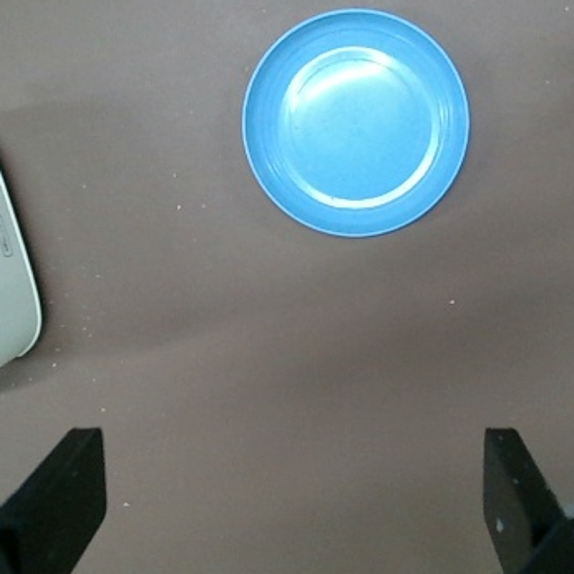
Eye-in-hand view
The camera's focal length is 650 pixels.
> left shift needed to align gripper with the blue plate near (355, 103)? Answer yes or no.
No
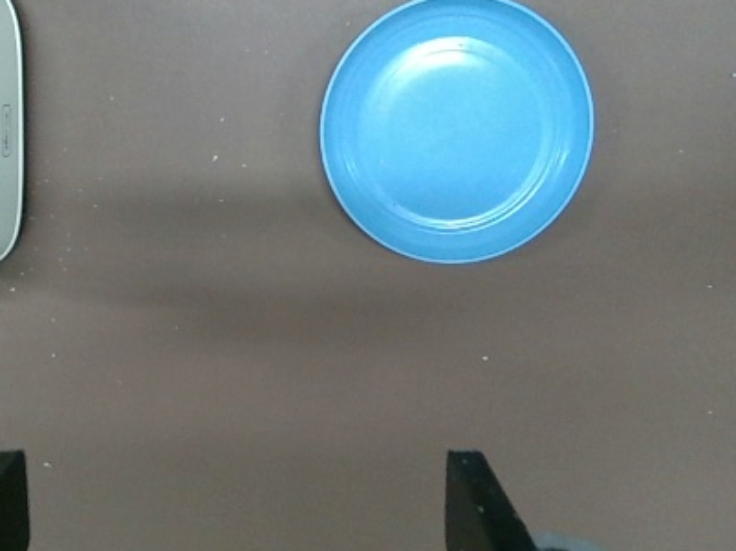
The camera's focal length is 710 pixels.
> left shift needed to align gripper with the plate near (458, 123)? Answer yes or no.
No
